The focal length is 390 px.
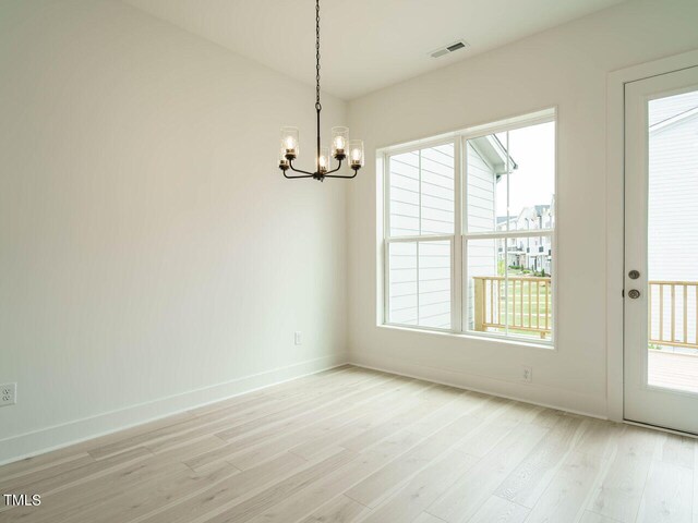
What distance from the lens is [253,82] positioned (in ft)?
11.9

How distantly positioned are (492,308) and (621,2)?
249cm

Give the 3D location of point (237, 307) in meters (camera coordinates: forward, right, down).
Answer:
(3.51, -1.00, 0.41)

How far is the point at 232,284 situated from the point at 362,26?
2378 mm

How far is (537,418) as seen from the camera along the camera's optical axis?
2.90 meters

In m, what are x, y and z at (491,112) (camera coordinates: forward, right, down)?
(3.43, 1.24, -1.30)

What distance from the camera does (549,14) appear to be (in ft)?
9.61

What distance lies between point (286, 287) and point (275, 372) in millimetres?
828

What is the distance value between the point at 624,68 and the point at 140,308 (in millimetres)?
3896

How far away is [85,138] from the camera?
2.65 m

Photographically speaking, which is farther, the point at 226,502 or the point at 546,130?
the point at 546,130

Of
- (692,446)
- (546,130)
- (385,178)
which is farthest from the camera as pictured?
(385,178)

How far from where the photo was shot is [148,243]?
296 centimetres

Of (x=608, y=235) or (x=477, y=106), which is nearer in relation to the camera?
(x=608, y=235)

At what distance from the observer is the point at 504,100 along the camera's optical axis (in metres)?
3.36

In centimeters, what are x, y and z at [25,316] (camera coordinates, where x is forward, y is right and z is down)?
(242, -199, 34)

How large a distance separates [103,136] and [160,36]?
0.94 meters

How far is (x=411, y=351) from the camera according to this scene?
4.01 meters

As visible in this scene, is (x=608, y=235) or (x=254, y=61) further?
(x=254, y=61)

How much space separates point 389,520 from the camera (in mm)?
1792

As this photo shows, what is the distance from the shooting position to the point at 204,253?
10.8ft

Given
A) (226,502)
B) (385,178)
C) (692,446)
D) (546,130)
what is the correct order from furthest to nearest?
(385,178), (546,130), (692,446), (226,502)

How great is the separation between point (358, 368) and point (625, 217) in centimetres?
285
